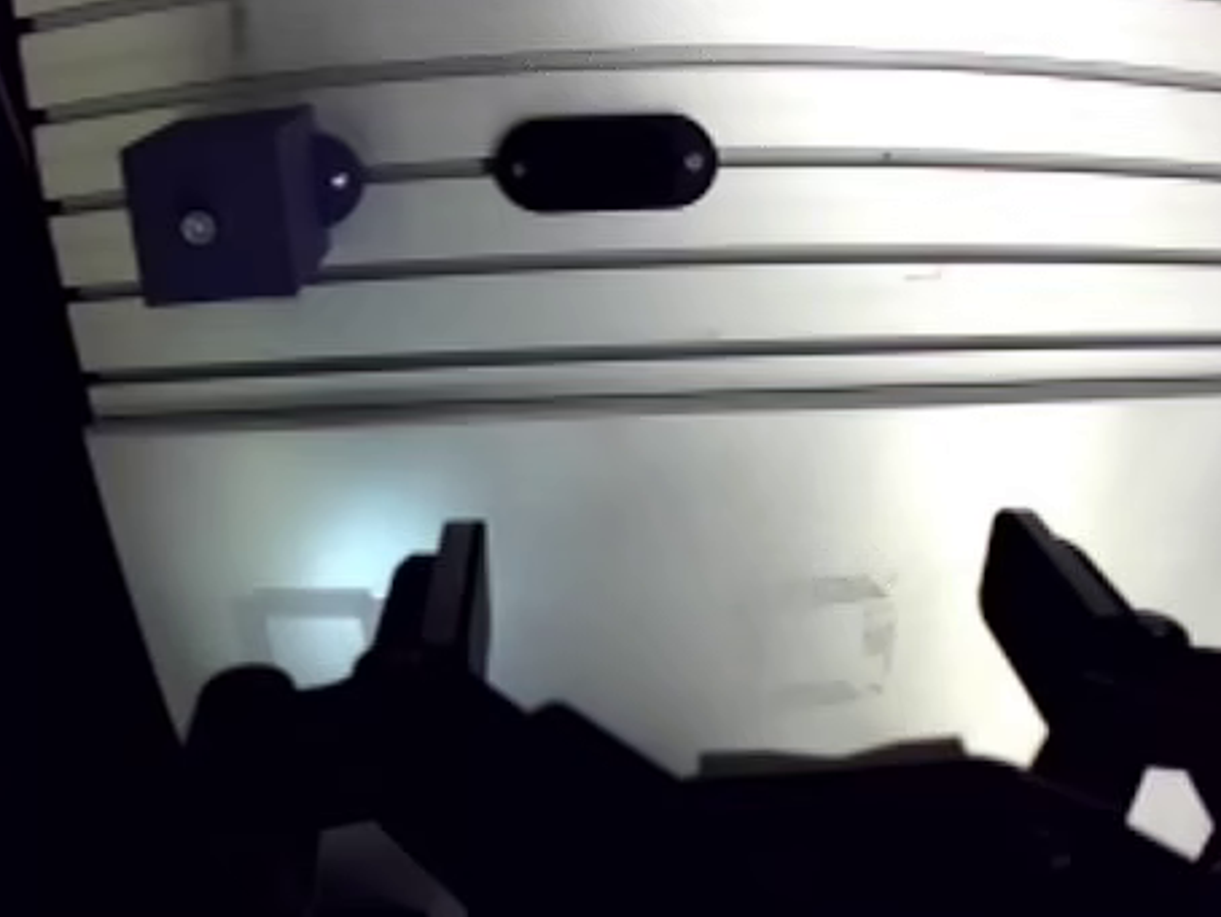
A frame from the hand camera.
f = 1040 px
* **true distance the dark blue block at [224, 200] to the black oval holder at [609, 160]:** 6.9 in
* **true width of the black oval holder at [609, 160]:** 1.8 in
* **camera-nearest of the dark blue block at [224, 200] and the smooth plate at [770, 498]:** the dark blue block
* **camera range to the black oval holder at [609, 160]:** 18.5 in
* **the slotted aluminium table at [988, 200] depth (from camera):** 19.2 in
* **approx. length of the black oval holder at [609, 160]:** 4.4 in
